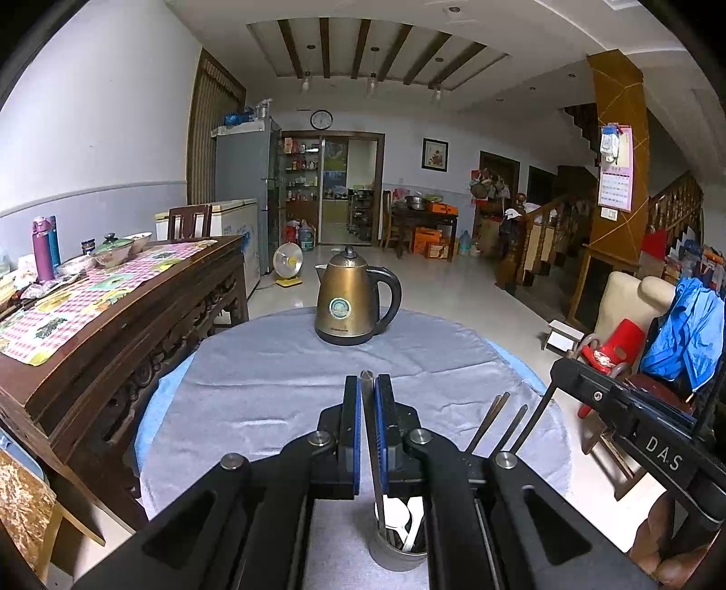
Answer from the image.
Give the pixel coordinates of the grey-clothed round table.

<272, 386>

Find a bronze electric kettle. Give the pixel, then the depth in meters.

<351, 304>, 0.67 metres

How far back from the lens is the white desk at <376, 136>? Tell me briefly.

I can't find the white desk in this picture.

